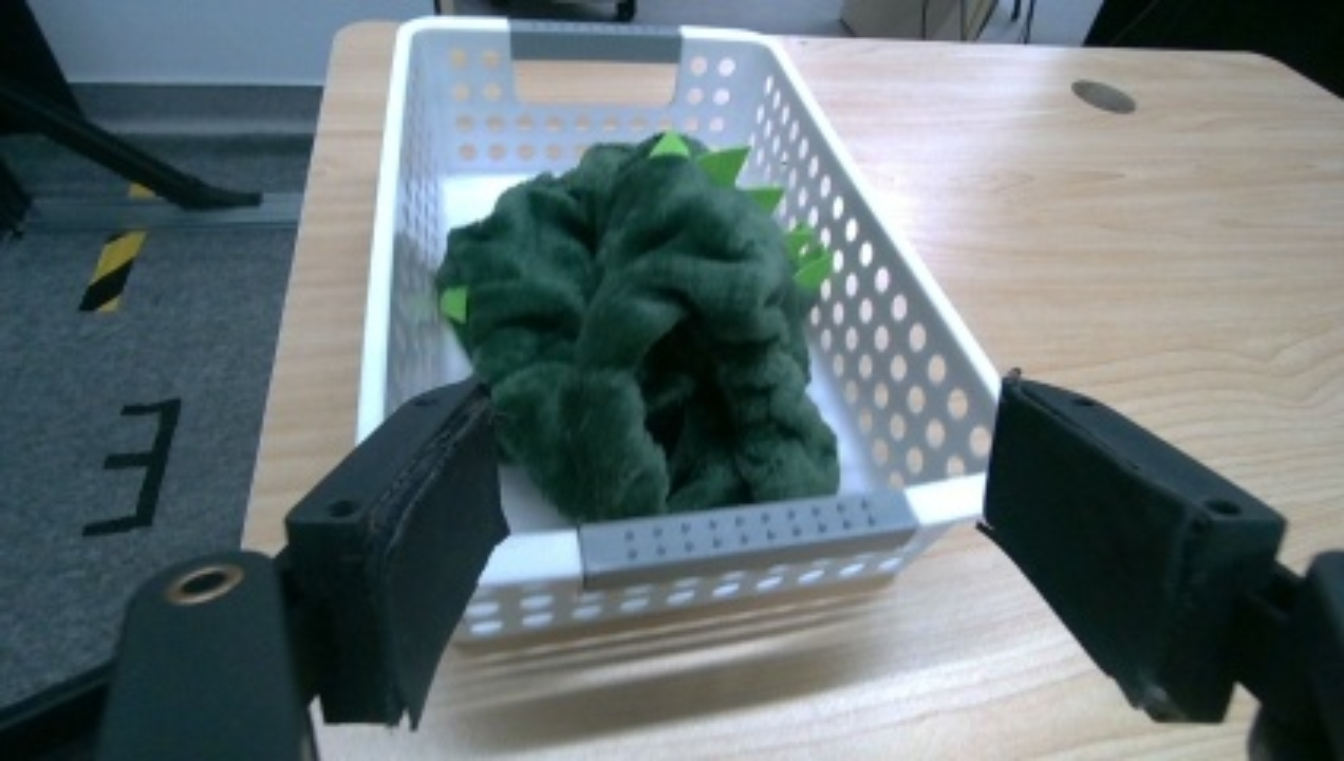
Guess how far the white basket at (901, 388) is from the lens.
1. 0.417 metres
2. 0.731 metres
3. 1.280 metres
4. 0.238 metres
4
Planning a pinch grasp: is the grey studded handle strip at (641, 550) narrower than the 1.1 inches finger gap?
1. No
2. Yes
2
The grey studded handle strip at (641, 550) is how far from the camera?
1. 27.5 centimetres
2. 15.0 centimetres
2
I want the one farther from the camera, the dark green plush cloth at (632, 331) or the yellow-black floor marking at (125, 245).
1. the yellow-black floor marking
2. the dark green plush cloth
1
